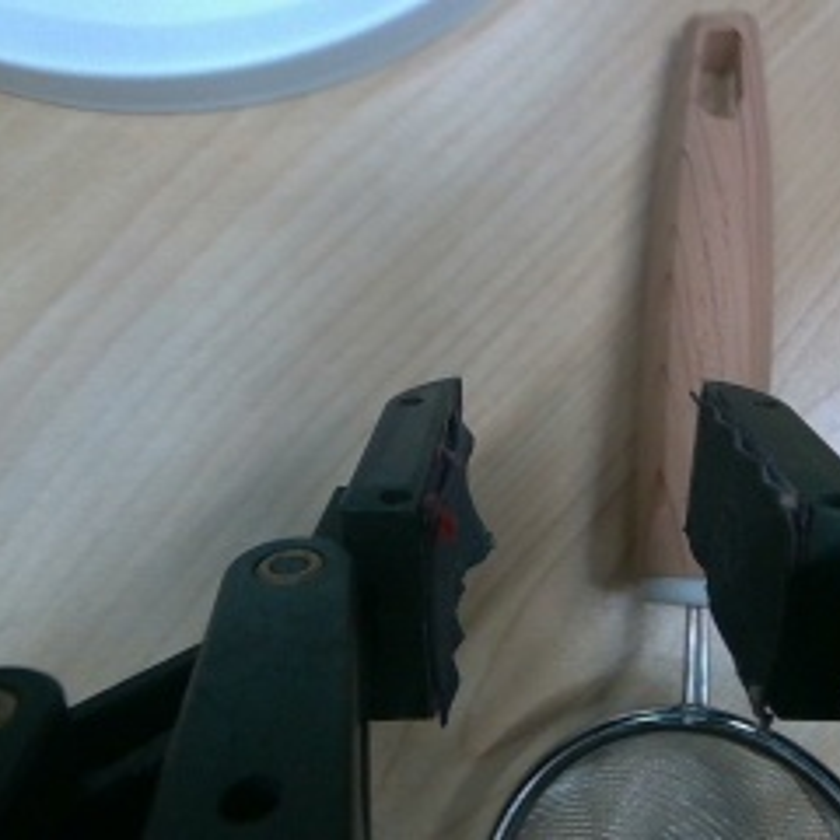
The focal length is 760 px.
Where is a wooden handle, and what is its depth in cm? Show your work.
Location: (708, 257)
Endpoints: (648, 295), (770, 299)
Size in pixels = √((770 − 648)² + (299 − 295)²) = 122 px
Actual size ≈ 2.3 cm
Depth = focal length × actual size / size in pixels = 760 × 2.3 / 122 = 14.3 cm
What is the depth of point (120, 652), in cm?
14.3
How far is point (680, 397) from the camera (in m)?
0.14
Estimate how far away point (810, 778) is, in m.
0.13
